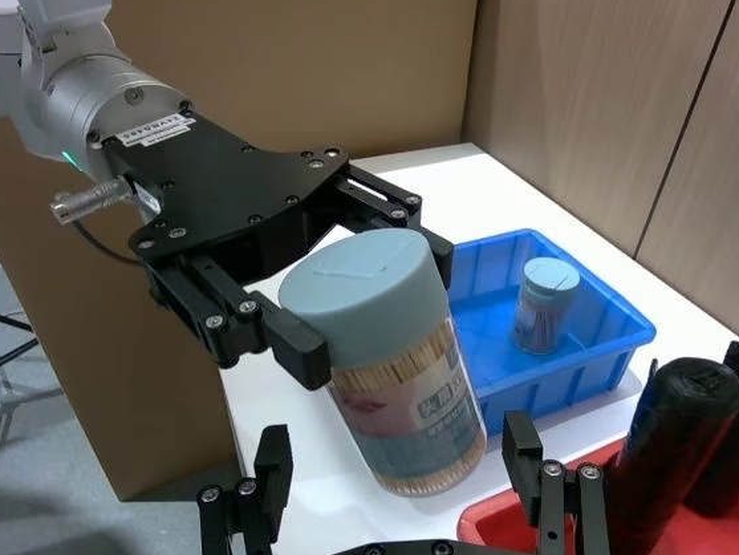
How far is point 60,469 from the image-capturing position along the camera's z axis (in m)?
1.098

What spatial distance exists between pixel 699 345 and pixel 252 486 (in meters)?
0.521

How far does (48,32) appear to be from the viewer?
0.740 ft

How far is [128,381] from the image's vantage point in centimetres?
86.5

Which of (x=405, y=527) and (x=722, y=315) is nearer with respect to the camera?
(x=405, y=527)

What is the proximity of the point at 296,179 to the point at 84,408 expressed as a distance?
83.5cm

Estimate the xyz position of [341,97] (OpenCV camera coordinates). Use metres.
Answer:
(-0.041, -0.265, 0.765)

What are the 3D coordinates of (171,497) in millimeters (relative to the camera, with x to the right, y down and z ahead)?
(-386, 430, 1034)

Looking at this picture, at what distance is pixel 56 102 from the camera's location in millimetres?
238

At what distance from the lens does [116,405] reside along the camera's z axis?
2.902ft

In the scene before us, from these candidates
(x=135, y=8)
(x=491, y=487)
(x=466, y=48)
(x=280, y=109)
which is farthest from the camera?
(x=466, y=48)

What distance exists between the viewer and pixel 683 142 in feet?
1.755

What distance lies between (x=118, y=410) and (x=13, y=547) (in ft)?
1.211

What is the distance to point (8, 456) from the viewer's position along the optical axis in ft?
3.702

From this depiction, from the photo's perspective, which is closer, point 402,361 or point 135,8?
point 402,361

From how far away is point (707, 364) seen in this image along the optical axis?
26.2 cm

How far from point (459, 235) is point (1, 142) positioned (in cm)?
54.4

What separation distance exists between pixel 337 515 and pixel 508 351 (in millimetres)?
224

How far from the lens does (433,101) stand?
83.5 centimetres

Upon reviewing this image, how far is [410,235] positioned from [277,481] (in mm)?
81

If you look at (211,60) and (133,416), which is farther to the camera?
(133,416)

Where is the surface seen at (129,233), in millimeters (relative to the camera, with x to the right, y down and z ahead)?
(-327, -61, 720)

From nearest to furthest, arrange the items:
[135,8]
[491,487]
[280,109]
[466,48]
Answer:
[491,487] → [135,8] → [280,109] → [466,48]
